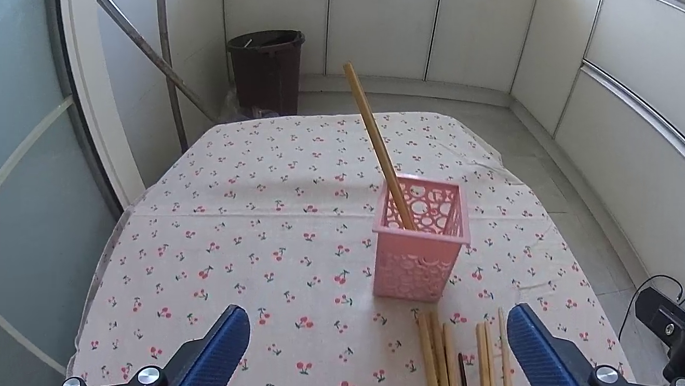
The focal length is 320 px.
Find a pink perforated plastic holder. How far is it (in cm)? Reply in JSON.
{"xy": [413, 261], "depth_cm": 26.7}
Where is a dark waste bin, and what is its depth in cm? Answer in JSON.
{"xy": [266, 57], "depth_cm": 80.9}
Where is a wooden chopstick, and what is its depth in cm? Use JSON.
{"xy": [352, 78], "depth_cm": 25.6}
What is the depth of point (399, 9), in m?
0.981
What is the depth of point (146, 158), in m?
0.575
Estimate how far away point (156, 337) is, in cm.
24.4
